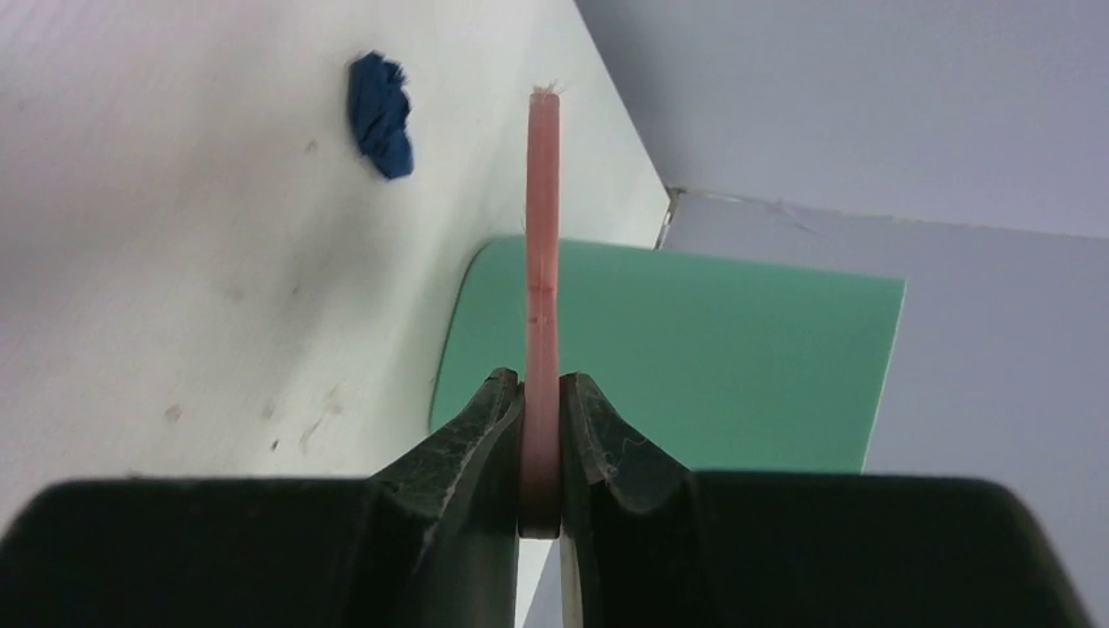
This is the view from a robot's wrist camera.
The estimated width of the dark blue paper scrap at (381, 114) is 3.1 cm.
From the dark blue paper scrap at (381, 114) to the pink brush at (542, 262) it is 17.3 cm.
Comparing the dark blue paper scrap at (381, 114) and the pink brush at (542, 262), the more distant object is the dark blue paper scrap.
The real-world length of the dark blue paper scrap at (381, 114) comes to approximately 6.2 cm.
